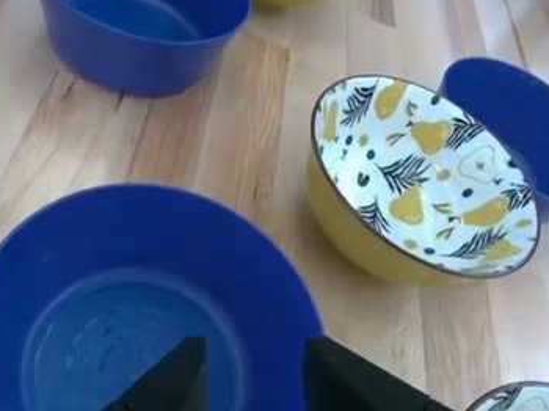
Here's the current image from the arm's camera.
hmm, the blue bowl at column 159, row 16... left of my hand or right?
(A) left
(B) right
A
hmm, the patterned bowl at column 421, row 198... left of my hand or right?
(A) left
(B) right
B
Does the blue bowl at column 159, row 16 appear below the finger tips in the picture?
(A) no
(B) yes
A
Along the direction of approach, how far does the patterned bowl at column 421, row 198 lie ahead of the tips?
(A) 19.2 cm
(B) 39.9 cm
A
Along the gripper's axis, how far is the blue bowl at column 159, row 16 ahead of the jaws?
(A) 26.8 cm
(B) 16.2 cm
A
